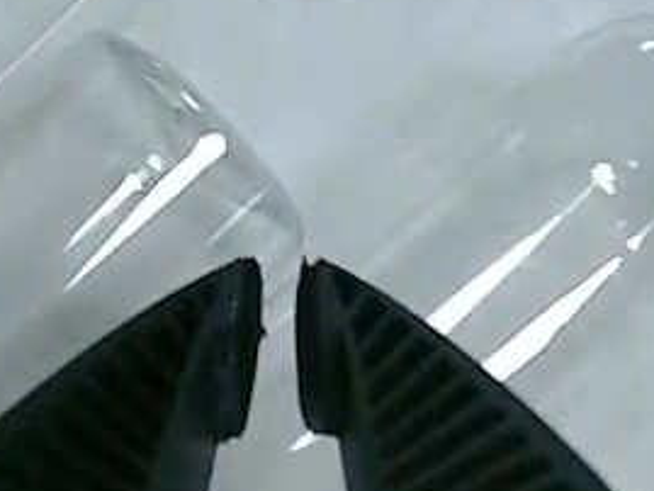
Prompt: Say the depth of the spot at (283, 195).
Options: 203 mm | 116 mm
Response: 203 mm

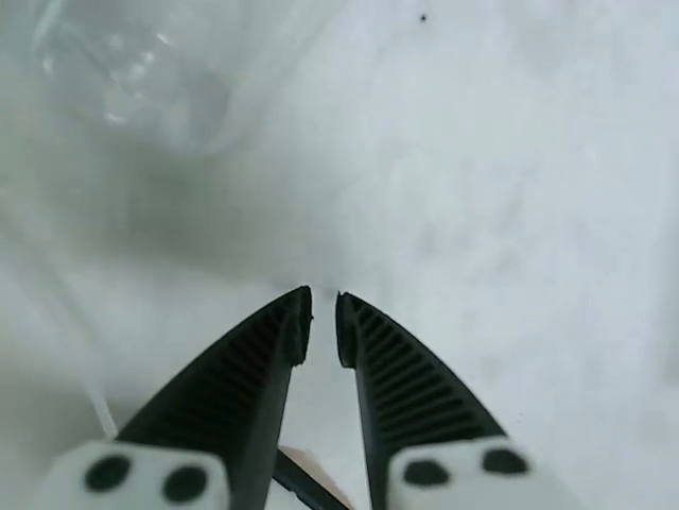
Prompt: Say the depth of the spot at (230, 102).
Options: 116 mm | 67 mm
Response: 116 mm

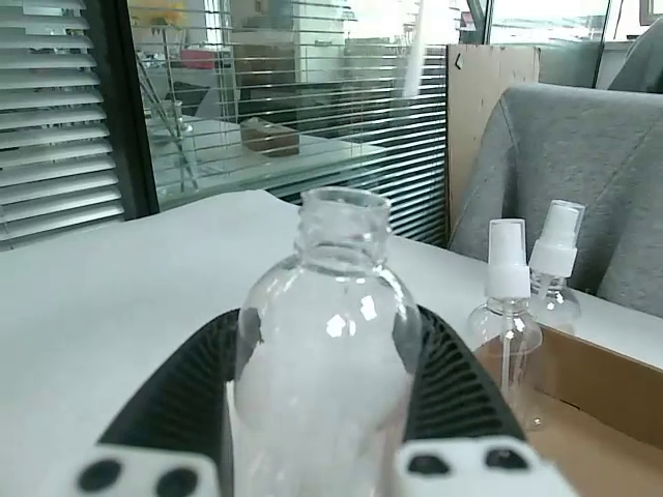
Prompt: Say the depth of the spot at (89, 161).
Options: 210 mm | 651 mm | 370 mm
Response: 651 mm

